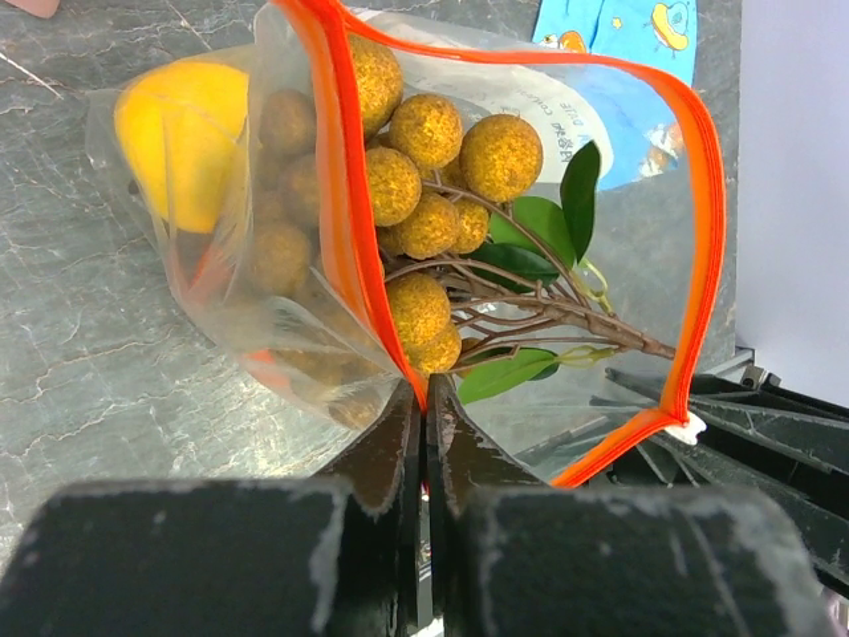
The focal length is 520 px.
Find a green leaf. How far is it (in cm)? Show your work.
Position in the image: (581, 173)
Edges: (572, 244), (584, 146)
Span in pixels = √((584 − 572)² + (244 − 146)²) = 99 px
Real span ≈ 3.3 cm
Distance from the camera = focal length × real span / span in pixels = 520 × 3.3 / 99 = 17.3 cm
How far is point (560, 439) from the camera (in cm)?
50.3
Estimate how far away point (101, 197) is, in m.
0.268
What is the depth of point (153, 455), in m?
0.296
